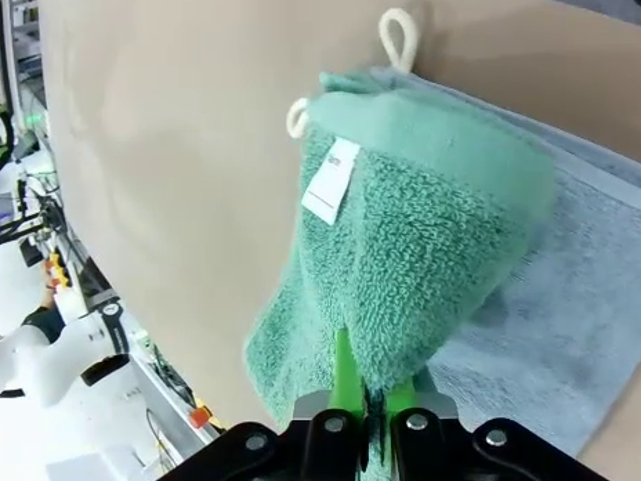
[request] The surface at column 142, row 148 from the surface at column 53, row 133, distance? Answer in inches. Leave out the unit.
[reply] 23.3
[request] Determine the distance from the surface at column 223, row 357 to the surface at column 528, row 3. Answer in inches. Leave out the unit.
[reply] 19.9
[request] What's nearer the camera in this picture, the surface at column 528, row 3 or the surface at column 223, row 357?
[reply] surface at column 528, row 3
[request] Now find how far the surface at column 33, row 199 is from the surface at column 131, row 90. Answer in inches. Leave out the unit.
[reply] 83.0
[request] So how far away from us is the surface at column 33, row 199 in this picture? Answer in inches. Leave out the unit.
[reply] 88.3
